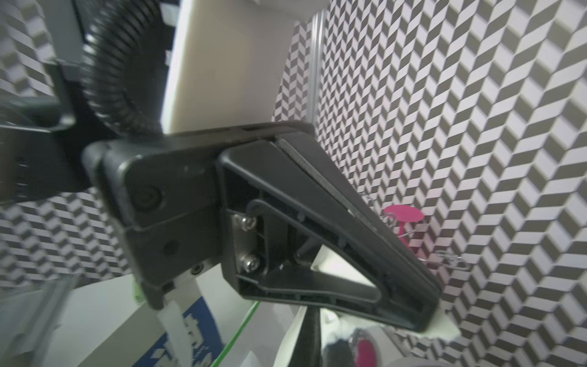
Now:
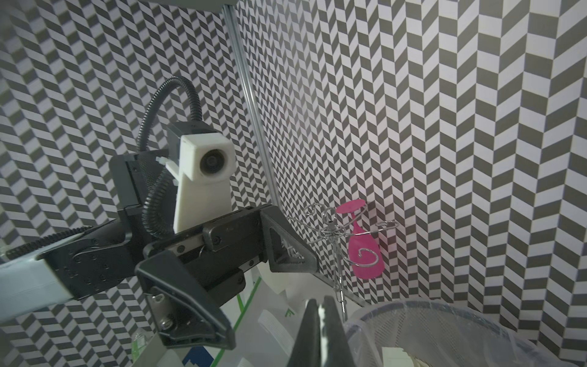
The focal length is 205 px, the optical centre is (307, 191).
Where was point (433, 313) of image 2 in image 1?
out of view
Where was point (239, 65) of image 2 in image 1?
out of view
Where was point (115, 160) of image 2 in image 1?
moved
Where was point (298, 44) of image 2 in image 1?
out of view
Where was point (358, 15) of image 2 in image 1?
out of view
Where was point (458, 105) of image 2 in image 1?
out of view
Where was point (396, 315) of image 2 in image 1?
out of view
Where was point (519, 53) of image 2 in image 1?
out of view
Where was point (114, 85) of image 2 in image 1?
out of view
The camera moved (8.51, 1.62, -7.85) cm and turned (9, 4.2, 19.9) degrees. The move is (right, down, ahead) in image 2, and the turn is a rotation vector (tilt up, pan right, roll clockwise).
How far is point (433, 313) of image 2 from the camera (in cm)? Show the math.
In image 1: out of view, so can't triangulate
Estimated depth: about 27.4 cm
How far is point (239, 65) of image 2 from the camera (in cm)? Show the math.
In image 1: out of view, so can't triangulate
Estimated depth: about 76.1 cm
